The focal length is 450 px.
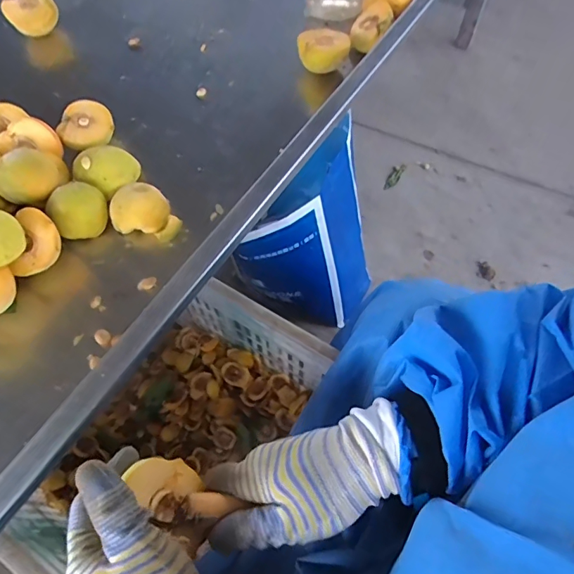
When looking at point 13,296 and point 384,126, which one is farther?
point 384,126

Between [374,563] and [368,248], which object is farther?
[368,248]

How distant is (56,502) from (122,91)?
54.3 centimetres

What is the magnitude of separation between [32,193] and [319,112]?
0.310 metres

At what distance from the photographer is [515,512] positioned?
0.232 meters

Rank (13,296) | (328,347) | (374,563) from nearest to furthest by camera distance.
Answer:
(374,563), (13,296), (328,347)

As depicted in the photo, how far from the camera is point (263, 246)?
58.9 centimetres

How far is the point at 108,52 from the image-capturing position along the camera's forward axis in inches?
24.86

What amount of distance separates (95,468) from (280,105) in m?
0.473

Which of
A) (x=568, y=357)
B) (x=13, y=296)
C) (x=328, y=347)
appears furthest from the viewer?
(x=328, y=347)

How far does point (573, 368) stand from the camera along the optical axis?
0.295m

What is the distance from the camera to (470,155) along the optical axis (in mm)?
958

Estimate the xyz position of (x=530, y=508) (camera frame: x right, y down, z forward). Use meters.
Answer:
(0.123, 0.112, 0.228)

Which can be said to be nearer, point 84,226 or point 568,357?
point 568,357

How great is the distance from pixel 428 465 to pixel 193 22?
25.53 inches

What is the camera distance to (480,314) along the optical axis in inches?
13.57

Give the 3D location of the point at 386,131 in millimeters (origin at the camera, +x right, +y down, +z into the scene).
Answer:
(222, -345, 1005)

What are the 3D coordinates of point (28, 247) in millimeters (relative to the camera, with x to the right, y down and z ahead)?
(-247, -38, 430)

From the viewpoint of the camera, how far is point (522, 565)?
205mm

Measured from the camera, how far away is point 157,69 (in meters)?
0.597

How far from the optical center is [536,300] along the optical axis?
0.334 meters

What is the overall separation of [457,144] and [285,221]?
597 mm

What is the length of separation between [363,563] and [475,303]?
0.715 ft
